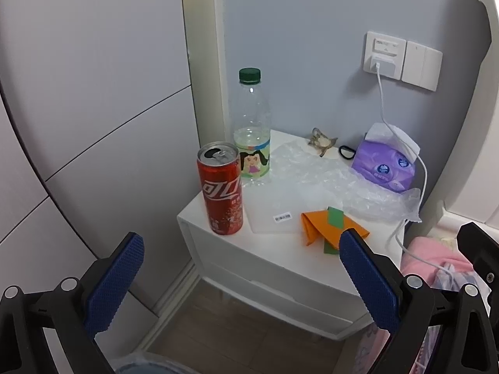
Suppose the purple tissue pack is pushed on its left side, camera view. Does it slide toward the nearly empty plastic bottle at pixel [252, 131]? no
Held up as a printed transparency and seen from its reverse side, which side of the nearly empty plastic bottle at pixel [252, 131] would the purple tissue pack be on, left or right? left
